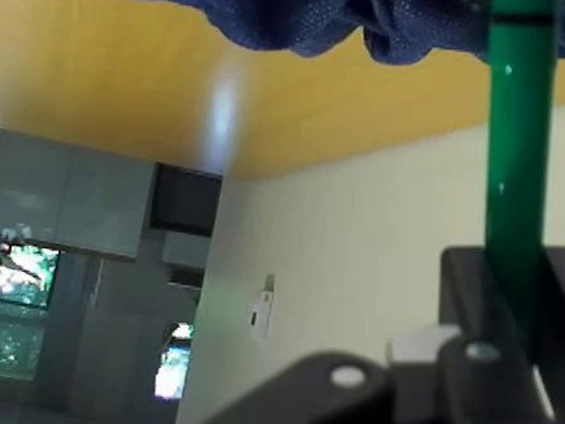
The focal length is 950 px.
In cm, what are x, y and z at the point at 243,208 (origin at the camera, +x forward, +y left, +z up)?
(280.2, 11.2, 1.0)

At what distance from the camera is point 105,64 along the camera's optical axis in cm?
141.4

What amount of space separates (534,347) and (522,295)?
1.0 centimetres

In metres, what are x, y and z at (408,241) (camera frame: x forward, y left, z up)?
(1.526, -0.204, -0.047)

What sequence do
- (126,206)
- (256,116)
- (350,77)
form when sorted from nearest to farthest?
(350,77)
(256,116)
(126,206)

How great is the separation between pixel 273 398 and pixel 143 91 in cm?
153.3

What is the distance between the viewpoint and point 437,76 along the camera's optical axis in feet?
3.618

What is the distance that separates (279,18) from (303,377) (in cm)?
40.5

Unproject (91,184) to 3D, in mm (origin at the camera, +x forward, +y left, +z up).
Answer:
(5259, 1034, 153)

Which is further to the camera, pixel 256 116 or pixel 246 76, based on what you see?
pixel 256 116

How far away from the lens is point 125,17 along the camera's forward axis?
43.78 inches

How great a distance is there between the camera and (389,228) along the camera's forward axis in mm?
1627

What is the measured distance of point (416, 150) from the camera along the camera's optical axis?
1.561m

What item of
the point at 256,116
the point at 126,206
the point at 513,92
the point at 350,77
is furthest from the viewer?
the point at 126,206

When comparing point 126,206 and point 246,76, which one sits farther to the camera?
point 126,206

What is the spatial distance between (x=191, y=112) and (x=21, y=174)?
3.642 meters

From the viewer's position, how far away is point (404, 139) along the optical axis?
159.0 centimetres

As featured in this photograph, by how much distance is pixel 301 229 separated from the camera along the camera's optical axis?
214.8cm

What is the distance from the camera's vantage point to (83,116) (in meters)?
2.059

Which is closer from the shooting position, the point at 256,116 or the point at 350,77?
the point at 350,77

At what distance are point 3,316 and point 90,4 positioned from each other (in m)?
4.523

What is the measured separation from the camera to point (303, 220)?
2.135m

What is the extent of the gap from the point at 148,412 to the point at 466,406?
5.604 metres
